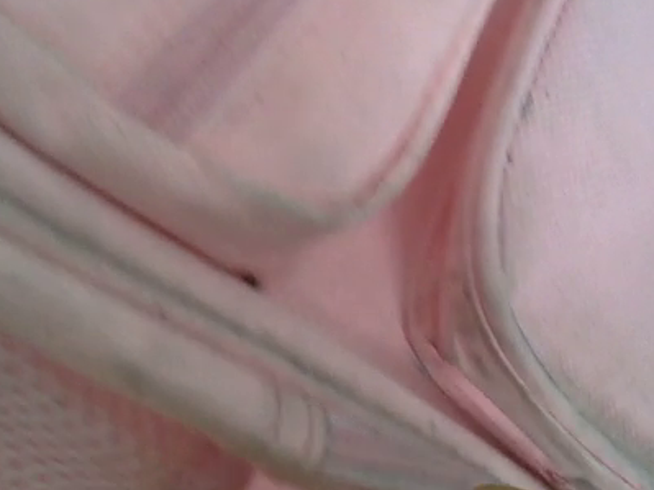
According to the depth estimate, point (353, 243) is 109 millimeters from the camera.
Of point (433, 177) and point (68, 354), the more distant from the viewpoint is point (433, 177).
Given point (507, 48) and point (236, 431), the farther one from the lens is point (507, 48).
